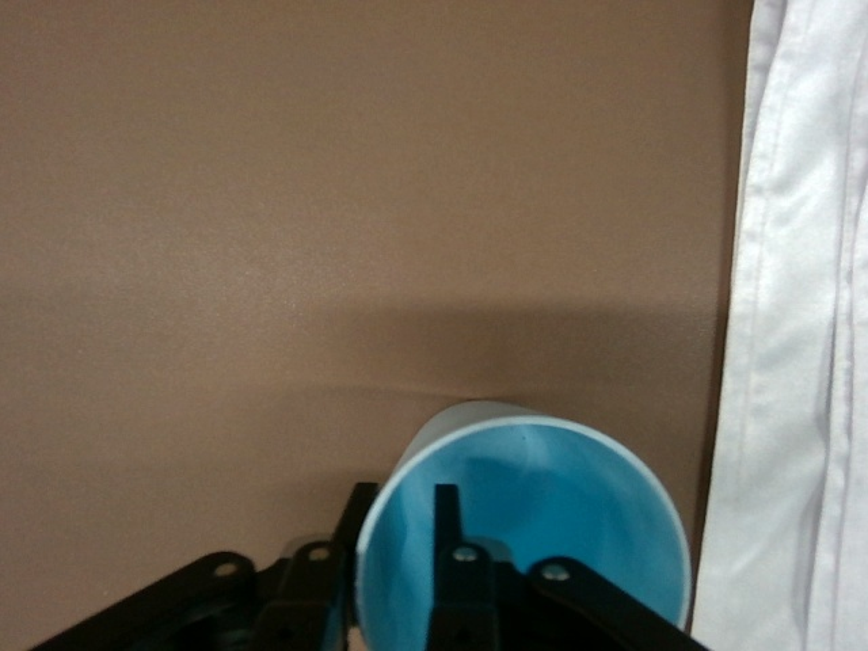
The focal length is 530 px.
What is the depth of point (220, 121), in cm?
19.2
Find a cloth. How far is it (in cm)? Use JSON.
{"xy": [781, 583], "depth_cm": 20.3}
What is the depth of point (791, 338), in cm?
20.0
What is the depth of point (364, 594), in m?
0.124
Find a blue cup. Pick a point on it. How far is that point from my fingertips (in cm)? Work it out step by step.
Where the fingertips would meet: pixel (405, 530), depth ≈ 16.4 cm
Blue cup: pixel (549, 487), depth ≈ 18.9 cm
Forward = object depth − fingertip depth = 18.9 − 16.4 = 2.5 cm
Right of the fingertips ≈ 5.0 cm
Down from the fingertips ≈ -0.6 cm
Total distance = √(forward² + right² + down²) = √(2.5² + 5.0² + (-0.6)²) = 5.6 cm
